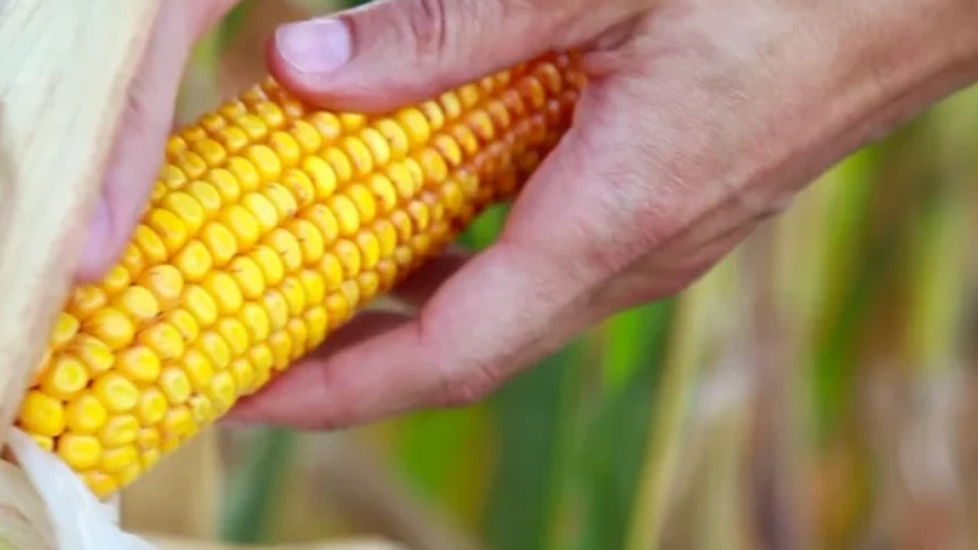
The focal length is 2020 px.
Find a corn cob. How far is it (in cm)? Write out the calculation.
Pixel: (274, 255)
Opposite edges: (26, 431), (564, 54)
Apparent span = √((564 - 26)² + (431 - 54)²) = 657 px
Physical span ≈ 12.5 cm
Distance = focal length · physical span / apparent span = 2020 · 12.5 / 657 = 38.4 cm
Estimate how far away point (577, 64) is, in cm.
45.6
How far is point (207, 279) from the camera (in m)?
0.372
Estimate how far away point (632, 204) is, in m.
0.435
